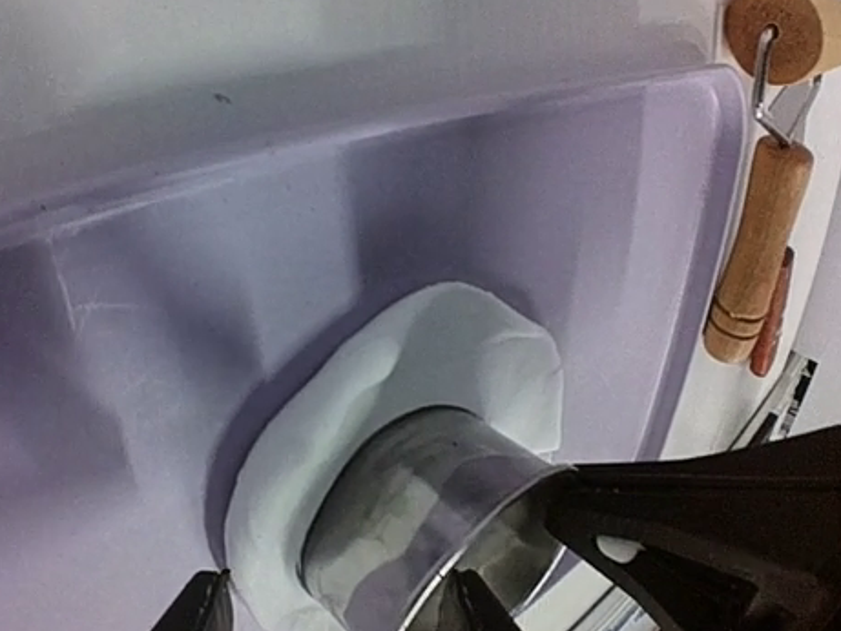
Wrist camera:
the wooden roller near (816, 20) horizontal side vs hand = right
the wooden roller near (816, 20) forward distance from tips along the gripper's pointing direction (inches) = 4.7
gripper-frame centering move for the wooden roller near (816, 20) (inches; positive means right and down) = (6.4, -3.9)
